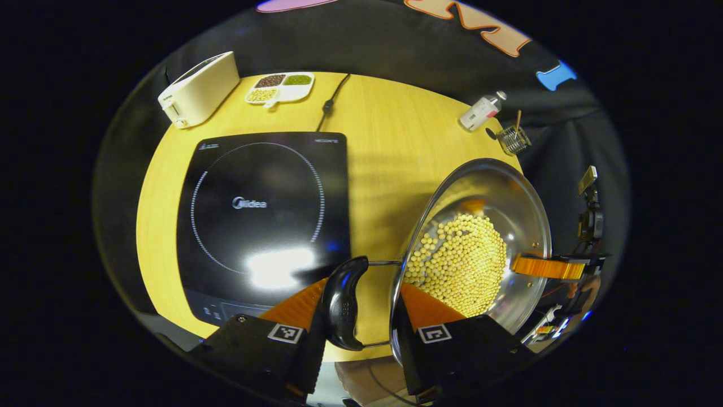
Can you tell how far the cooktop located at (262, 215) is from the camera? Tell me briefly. About 20.3 cm from the camera.
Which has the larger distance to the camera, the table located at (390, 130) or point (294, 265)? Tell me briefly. I think the table located at (390, 130).
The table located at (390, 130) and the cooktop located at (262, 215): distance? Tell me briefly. The distance is about 29.5 cm.
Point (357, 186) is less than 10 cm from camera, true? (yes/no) No.
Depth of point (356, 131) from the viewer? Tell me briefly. Maybe 31.9 cm.
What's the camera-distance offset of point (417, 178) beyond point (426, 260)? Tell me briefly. Depth difference is 14.6 cm.
